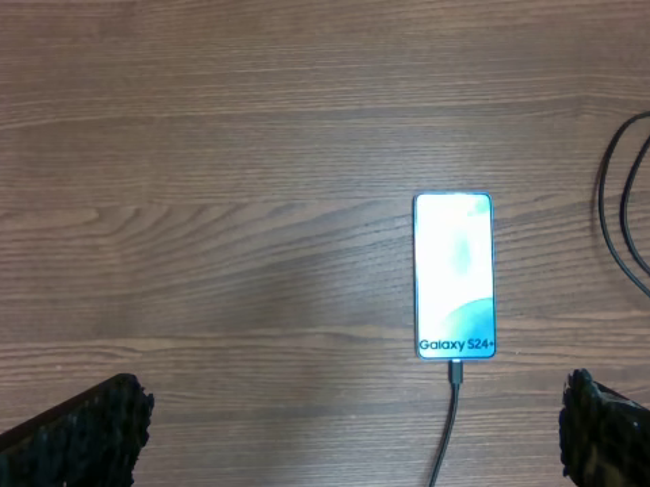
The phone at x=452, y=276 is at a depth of 40.6 cm.
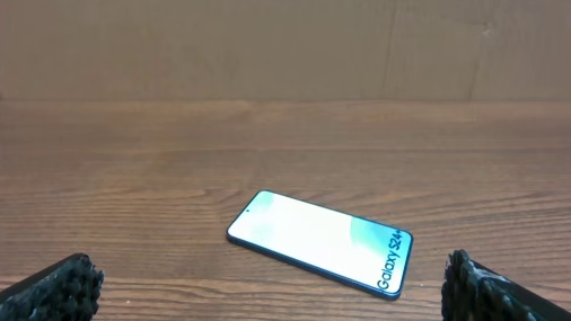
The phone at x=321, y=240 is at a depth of 32.7 cm.
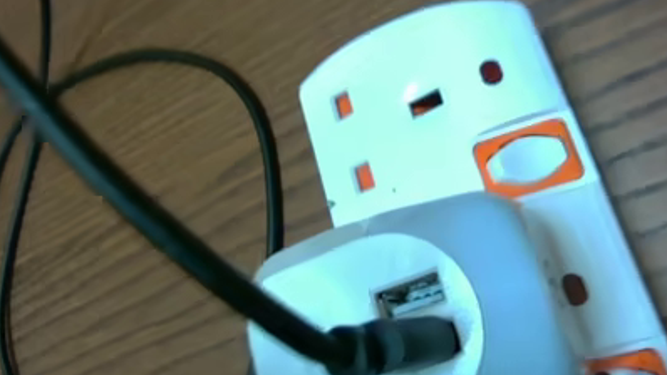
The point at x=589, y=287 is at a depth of 11.8 cm.
